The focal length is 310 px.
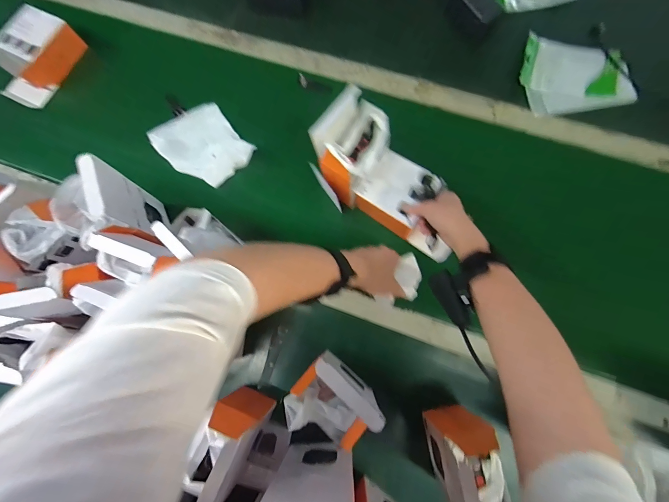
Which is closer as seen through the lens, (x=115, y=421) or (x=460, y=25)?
(x=115, y=421)

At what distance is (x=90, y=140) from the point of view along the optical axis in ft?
2.542

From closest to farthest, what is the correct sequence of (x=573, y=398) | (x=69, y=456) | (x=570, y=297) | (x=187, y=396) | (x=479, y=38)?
(x=69, y=456) < (x=187, y=396) < (x=573, y=398) < (x=479, y=38) < (x=570, y=297)

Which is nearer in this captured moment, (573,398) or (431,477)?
(573,398)

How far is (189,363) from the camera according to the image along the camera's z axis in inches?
6.27

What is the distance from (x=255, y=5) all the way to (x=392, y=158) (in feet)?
1.573

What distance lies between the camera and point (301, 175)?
59.0 centimetres

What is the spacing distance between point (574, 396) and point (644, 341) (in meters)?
0.503

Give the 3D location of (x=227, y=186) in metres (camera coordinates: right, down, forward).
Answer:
(-0.204, -0.122, 0.593)

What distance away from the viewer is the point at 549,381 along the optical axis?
24.6 cm

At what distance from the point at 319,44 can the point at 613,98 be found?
23.30 inches

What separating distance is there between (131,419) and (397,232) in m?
0.479

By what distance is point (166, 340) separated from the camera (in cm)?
15.5

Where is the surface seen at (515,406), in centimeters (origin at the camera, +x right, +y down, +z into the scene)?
(15.1, 13.0, 26.0)

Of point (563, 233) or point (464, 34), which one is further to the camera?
point (563, 233)

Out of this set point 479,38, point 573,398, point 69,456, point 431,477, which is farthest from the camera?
point 479,38

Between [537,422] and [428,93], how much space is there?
1.926 feet

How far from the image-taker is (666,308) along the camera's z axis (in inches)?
21.08

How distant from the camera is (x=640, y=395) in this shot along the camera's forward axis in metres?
0.471

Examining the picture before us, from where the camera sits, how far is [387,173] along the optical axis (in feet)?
1.688

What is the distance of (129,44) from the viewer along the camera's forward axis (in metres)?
0.717

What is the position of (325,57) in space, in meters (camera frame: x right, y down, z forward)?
(-0.020, -0.407, 0.656)

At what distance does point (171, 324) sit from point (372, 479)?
0.453 metres
